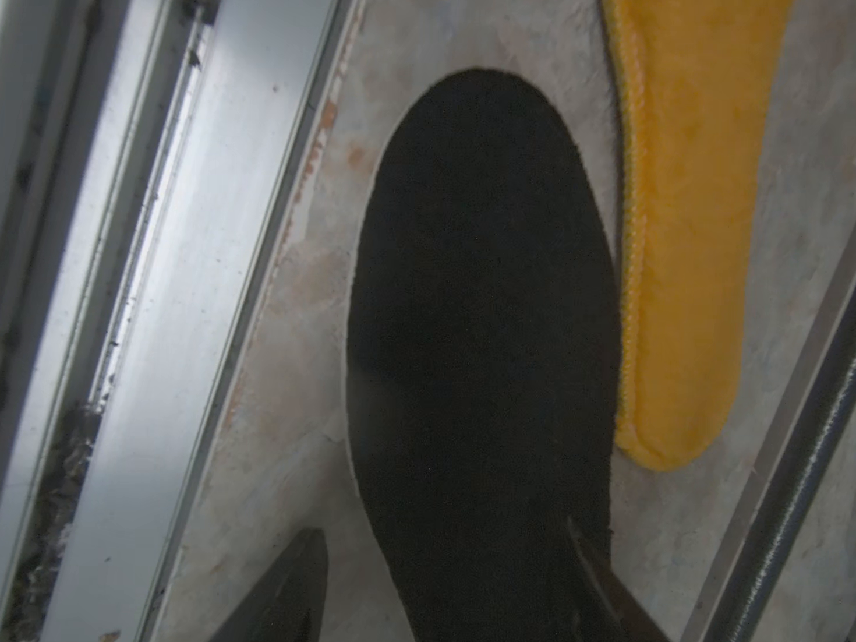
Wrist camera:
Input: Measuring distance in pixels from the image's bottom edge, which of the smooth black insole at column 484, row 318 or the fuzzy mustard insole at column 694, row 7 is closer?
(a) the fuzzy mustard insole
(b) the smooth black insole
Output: (b) the smooth black insole
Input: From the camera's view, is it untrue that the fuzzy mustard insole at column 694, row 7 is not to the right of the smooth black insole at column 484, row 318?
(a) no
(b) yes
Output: (b) yes
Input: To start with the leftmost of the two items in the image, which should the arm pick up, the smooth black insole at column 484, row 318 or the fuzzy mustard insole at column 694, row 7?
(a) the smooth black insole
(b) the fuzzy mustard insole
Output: (a) the smooth black insole
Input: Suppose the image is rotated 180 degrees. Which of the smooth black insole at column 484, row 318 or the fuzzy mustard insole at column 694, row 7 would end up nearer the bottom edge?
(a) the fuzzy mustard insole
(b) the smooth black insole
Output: (a) the fuzzy mustard insole
